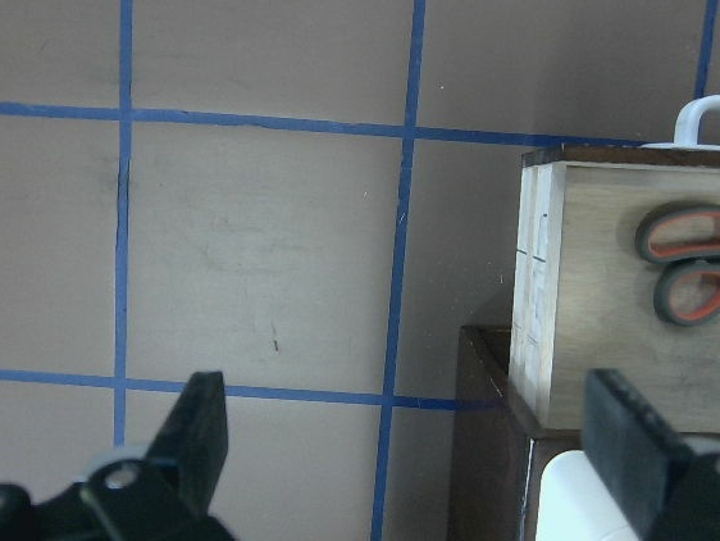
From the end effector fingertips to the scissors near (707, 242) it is 32.2 centimetres.
